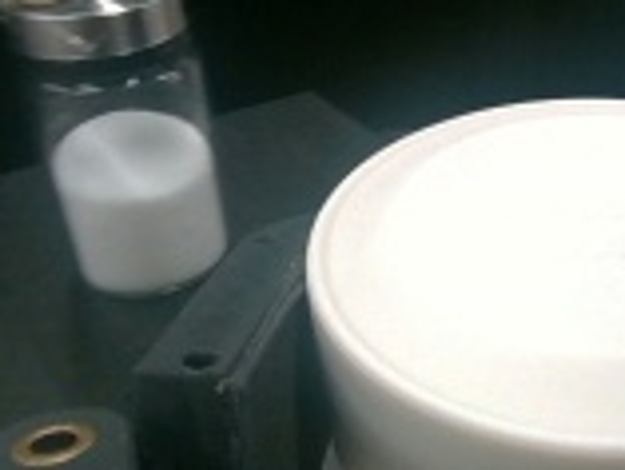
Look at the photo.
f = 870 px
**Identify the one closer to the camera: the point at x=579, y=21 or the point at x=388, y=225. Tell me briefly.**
Looks like the point at x=388, y=225.

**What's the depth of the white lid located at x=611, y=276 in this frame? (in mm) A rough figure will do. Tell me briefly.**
77 mm from the camera.

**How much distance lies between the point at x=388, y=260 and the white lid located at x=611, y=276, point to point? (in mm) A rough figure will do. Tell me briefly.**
They're about 21 mm apart.

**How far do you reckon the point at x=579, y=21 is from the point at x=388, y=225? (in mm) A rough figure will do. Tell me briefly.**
Roughly 1802 mm.

